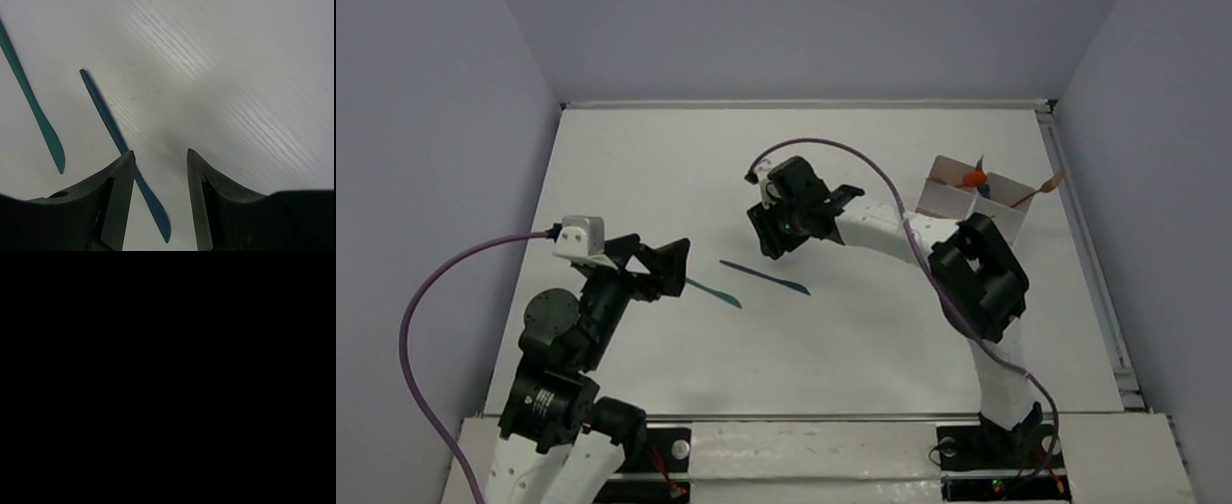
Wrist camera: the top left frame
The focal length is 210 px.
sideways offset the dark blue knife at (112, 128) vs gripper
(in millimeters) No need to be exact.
left: 47 millimetres
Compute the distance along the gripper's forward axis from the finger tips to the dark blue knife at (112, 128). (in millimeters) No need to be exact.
44 millimetres
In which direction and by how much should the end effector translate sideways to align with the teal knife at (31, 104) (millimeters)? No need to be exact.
left: 134 millimetres
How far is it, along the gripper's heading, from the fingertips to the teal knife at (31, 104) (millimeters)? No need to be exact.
72 millimetres
